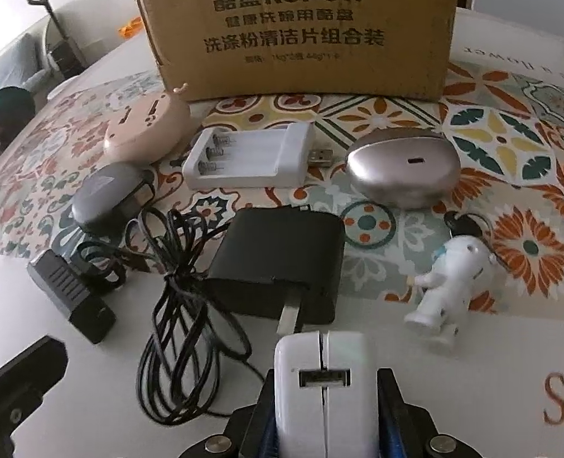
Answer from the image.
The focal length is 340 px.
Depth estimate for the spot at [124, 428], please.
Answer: 0.127 m.
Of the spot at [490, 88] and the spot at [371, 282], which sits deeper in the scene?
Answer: The spot at [490, 88].
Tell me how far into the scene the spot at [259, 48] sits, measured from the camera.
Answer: 0.240 m.
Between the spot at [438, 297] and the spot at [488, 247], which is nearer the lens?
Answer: The spot at [438, 297].
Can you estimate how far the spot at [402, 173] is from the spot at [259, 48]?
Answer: 0.158 m.
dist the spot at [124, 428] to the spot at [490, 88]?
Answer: 0.371 m.
